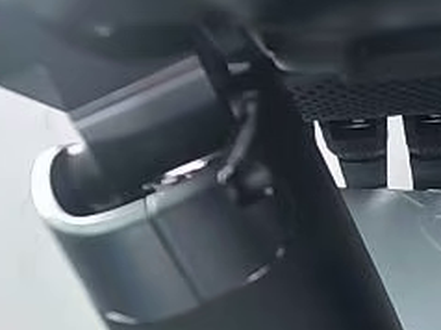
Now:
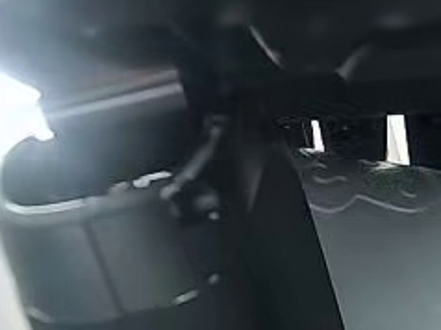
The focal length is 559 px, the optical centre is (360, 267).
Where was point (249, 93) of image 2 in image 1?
on the gripper
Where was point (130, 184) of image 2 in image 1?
moved
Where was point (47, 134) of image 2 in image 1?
on the gripper
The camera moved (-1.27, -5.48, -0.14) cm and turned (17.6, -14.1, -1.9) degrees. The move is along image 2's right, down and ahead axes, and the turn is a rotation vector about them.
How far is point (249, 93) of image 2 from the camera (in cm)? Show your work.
Match in image 1: it moves with the camera, so can't triangulate
Depth by eye ~ 6.0 cm
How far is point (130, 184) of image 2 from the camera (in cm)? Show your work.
Match in image 1: it moved, so can't triangulate
Depth by eye ~ 5.7 cm
